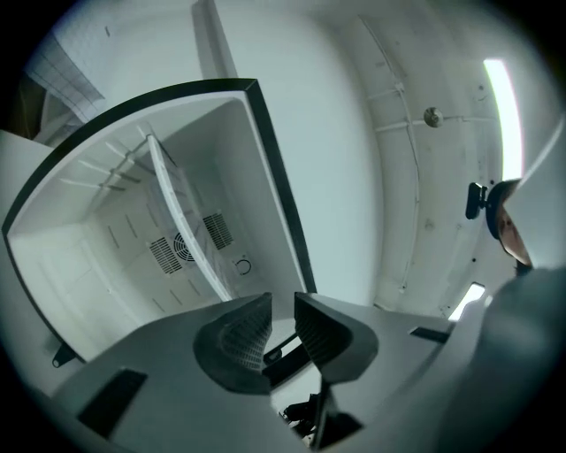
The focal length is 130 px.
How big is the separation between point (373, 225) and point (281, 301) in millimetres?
1806

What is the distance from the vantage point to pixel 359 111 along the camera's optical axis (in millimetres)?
1105

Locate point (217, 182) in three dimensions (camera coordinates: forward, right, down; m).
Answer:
(0.297, -0.160, -0.108)

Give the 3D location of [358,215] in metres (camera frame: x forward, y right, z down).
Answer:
(1.343, 0.814, -0.128)

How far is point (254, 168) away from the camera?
16.4 cm

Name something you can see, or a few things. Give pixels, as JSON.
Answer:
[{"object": "clear shelf", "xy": [181, 221]}]

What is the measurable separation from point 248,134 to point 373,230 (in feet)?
6.489

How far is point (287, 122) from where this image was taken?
0.748m

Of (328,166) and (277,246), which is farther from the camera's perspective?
(328,166)

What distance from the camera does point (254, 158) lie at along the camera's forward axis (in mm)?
153

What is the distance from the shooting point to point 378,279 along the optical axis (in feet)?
7.219

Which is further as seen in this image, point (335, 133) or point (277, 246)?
point (335, 133)

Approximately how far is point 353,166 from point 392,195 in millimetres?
979

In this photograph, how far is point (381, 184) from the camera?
158.7 centimetres

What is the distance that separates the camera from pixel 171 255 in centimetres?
27.3

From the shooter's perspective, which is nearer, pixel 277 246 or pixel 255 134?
pixel 255 134

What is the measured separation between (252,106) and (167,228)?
31.4cm

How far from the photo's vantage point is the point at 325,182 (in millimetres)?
1005
